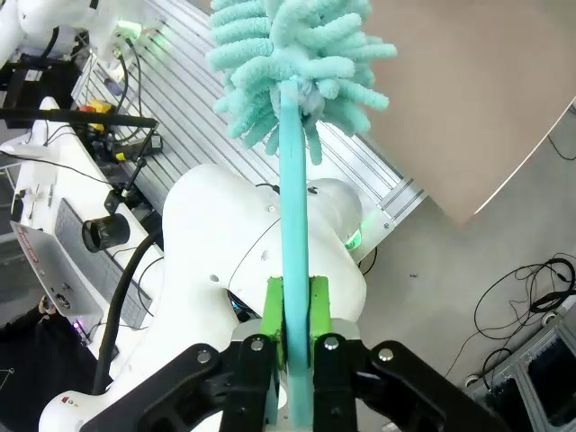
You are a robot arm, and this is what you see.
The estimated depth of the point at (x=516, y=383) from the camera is 107.2 centimeters.
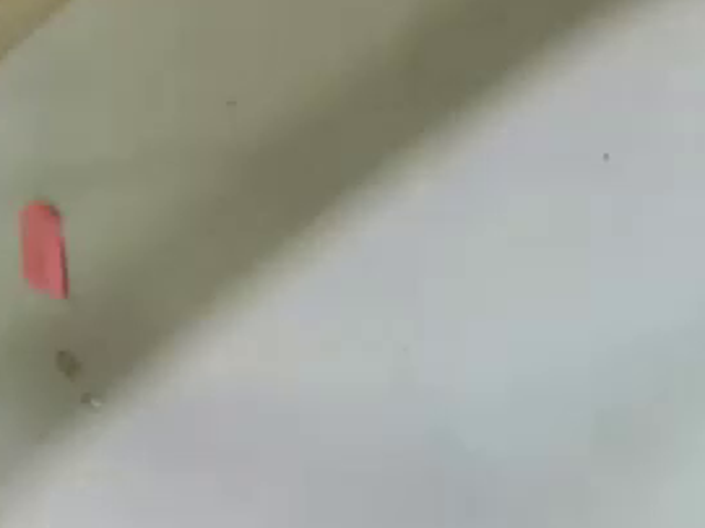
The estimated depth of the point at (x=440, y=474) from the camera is 23.3 centimeters.
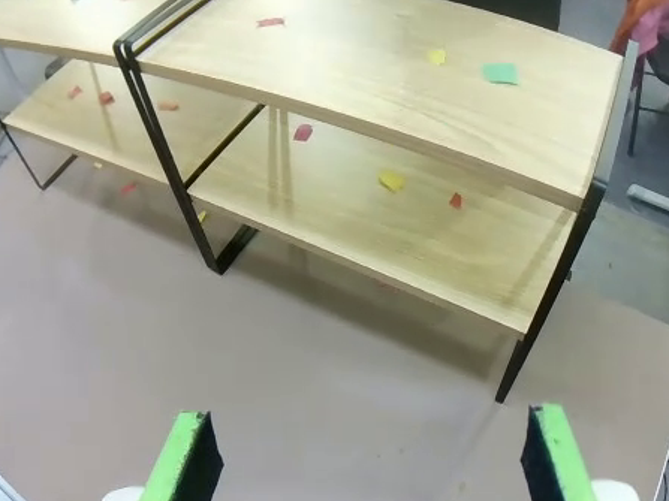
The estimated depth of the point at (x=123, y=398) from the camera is 62.3 centimeters.
